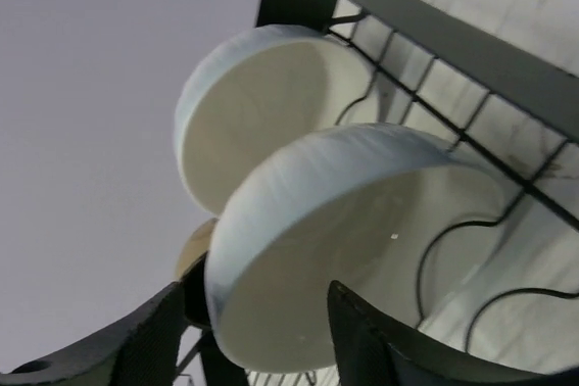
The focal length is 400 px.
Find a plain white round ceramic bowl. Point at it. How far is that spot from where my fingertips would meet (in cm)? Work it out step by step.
Where the fingertips would meet: pixel (256, 283), depth: about 14.9 cm
Plain white round ceramic bowl: pixel (278, 83), depth: about 21.9 cm
Forward = object depth - fingertip depth = 21.9 - 14.9 = 7.0 cm
Right of the fingertips: about 1.1 cm
Down from the fingertips: about -10.1 cm
Straight-line distance = sqrt(forward^2 + right^2 + down^2) = sqrt(7.0^2 + 1.1^2 + (-10.1)^2) = 12.3 cm
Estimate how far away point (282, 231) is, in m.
0.122
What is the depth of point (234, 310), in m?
0.150
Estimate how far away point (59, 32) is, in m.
0.345
